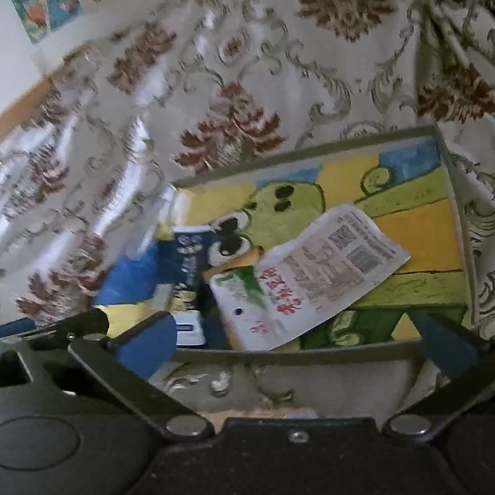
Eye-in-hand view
the white packet @ 335,253 compared to the blue packet @ 188,259, nearer	white packet
point-to-point distance the blue packet @ 188,259–the white packet @ 335,253 (cm)	17.0
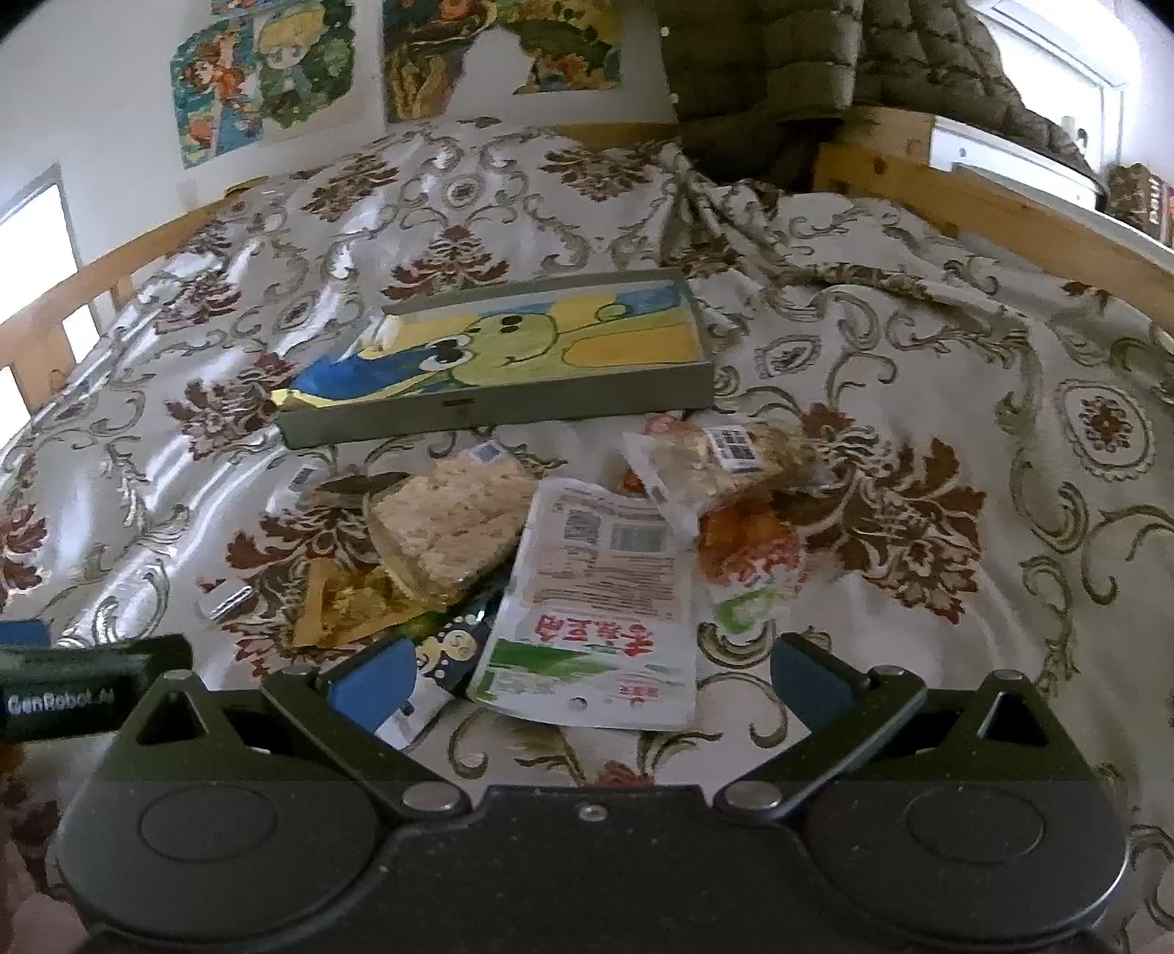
the white-and-green pouch @ 599,601 compared to the grey tray @ 507,410, nearer	white-and-green pouch
point-to-point distance the grey tray @ 507,410–the white-and-green pouch @ 599,601 (cm)	17.9
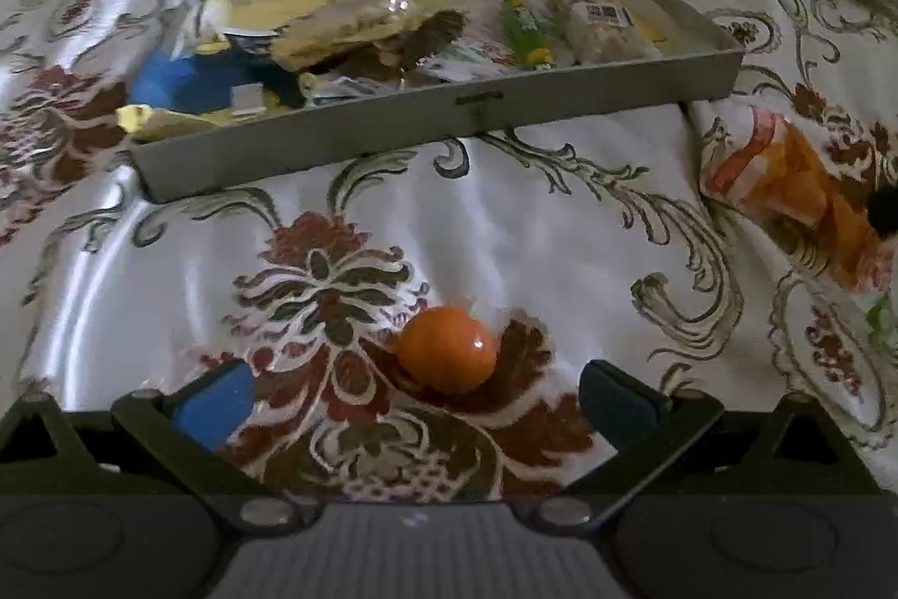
the green stick pack @ 524,29 compared to the bedspread @ 67,272, nearer	bedspread
point-to-point distance the grey tray @ 479,107–the small orange fruit @ 446,358 (cm)	12.9
